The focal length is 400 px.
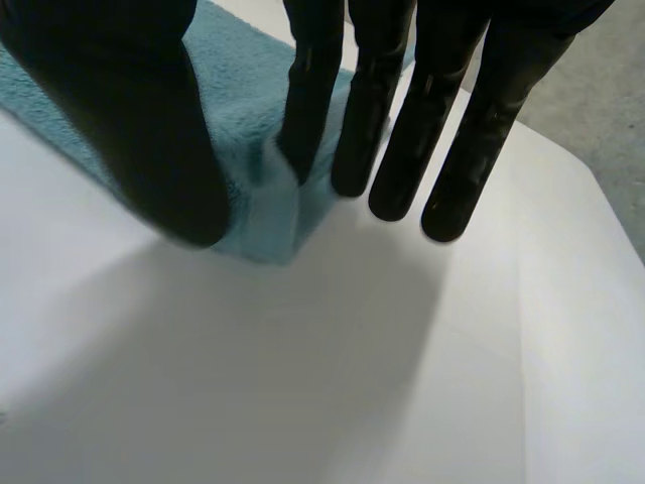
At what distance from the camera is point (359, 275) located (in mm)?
155

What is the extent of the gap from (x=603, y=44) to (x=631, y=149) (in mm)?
152

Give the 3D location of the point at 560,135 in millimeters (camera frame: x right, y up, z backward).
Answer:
(358, 152, -582)

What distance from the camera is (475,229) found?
0.232m

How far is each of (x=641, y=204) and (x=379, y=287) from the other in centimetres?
62.8

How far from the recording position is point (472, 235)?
22.3 cm

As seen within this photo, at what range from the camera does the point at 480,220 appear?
0.247 meters

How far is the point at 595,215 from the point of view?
1.236 ft

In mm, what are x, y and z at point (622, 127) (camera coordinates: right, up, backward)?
(424, 155, -549)

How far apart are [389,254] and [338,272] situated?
0.100 feet

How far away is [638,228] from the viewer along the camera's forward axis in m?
0.600

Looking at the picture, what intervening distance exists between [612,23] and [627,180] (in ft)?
0.714

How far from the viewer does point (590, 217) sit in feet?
1.184

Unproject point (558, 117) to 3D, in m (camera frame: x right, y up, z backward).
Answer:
(0.348, 0.176, -0.572)

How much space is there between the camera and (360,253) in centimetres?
16.5

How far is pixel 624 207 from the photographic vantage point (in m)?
0.593

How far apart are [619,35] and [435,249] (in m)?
0.528
